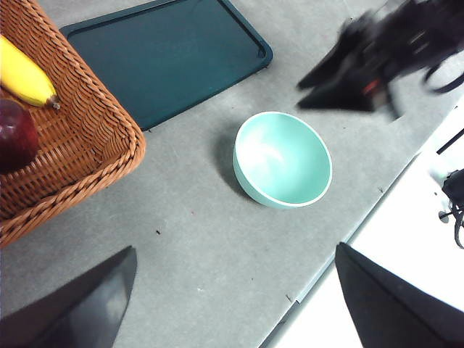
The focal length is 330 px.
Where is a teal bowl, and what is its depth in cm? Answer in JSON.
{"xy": [282, 160], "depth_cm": 44.1}
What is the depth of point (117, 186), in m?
0.35
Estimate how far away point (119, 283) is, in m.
0.11
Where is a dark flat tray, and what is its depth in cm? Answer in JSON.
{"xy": [167, 54], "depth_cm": 44.1}
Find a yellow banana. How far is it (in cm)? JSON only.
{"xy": [26, 77], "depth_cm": 31.1}
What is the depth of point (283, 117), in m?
0.40
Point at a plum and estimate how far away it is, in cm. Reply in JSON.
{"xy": [14, 135], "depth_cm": 27.2}
